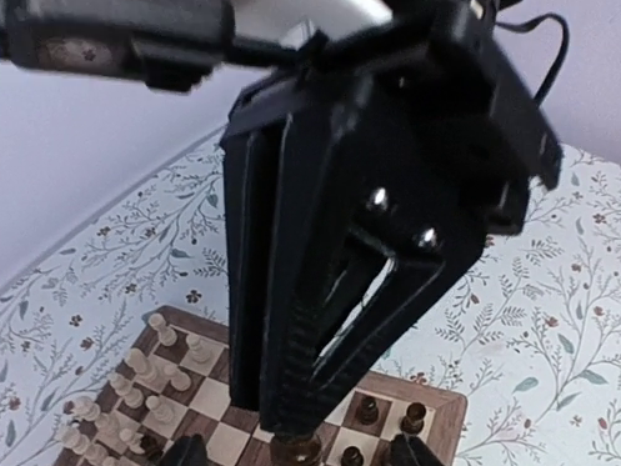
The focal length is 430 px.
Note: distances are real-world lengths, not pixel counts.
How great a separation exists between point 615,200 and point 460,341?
0.31 meters

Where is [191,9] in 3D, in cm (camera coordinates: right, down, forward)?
(-2.4, -4.5, 7.6)

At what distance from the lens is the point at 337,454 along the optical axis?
0.892ft

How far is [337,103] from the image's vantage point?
3.62 inches

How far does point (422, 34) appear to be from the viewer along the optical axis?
8.3 centimetres

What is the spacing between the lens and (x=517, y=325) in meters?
0.35

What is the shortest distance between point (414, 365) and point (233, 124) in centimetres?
27.8

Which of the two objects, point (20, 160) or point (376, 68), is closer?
point (376, 68)

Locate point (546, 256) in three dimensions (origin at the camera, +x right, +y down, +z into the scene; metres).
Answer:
(0.251, 0.024, 0.406)

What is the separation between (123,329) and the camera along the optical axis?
40.3 centimetres

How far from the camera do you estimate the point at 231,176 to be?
0.409 feet

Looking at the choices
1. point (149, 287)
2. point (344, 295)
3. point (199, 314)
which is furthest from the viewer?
point (149, 287)

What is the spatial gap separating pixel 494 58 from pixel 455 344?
1.029 ft

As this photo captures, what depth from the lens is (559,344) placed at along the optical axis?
0.33 metres

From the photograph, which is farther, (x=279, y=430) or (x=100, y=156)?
(x=100, y=156)

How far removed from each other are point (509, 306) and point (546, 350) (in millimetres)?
57

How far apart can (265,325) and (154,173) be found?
1.832 feet

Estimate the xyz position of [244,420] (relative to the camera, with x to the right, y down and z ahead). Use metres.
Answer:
(-0.049, 0.141, 0.297)

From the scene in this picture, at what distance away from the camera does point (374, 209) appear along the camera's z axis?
0.342 feet

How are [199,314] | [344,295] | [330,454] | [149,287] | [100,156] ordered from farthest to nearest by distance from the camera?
[100,156], [149,287], [199,314], [330,454], [344,295]

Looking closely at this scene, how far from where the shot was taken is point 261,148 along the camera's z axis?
0.12 metres

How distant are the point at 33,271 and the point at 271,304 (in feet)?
1.73

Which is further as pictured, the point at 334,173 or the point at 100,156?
the point at 100,156
